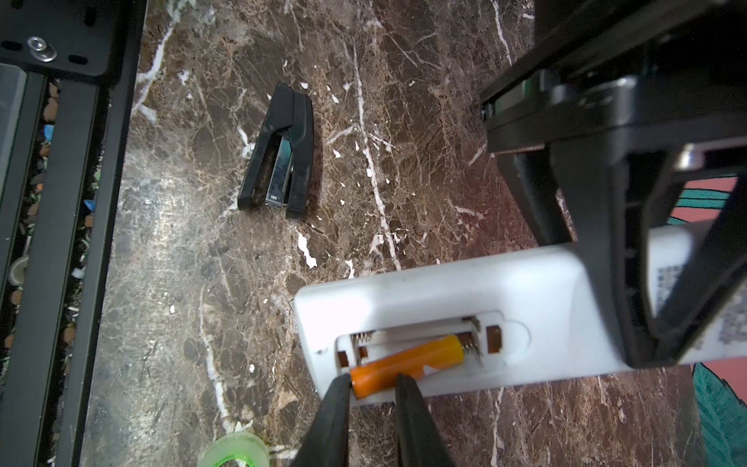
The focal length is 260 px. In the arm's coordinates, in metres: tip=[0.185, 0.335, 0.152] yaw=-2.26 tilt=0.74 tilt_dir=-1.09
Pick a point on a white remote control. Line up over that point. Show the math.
White remote control: pixel (444, 291)
Where the gripper would land: (367, 391)
Error right in the image ≈ 0.021 m
Error up in the image ≈ 0.033 m
Image right, in the arm's axes = (cos(yaw), sin(yaw)) = (cos(-2.26), sin(-2.26)) = (-0.636, -0.772)
Image up, in the arm's axes = (-sin(yaw), cos(yaw)) = (0.772, -0.636)
Move = error right × image right + error up × image up = 0.021 × (-0.636, -0.772) + 0.033 × (0.772, -0.636) = (0.012, -0.037) m
Target = tip + move = (0.185, 0.335) + (0.012, -0.037) = (0.197, 0.298) m
Distance to move = √(0.012² + (-0.037)²) = 0.039 m
Already lined up (within 0.02 m)? 0.039 ≥ 0.02, so no
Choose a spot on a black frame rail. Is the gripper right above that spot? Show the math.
Black frame rail: pixel (60, 242)
Where the gripper would land: (367, 391)
Error right in the image ≈ -0.174 m
Error up in the image ≈ 0.068 m
Image right, in the arm's axes = (cos(yaw), sin(yaw)) = (cos(-2.26), sin(-2.26)) = (-0.636, -0.772)
Image up, in the arm's axes = (-sin(yaw), cos(yaw)) = (0.772, -0.636)
Move = error right × image right + error up × image up = -0.174 × (-0.636, -0.772) + 0.068 × (0.772, -0.636) = (0.163, 0.091) m
Target = tip + move = (0.185, 0.335) + (0.163, 0.091) = (0.348, 0.426) m
Distance to move = √(0.163² + 0.091²) = 0.187 m
Lined up (within 0.02 m)? 0.187 ≥ 0.02, so no
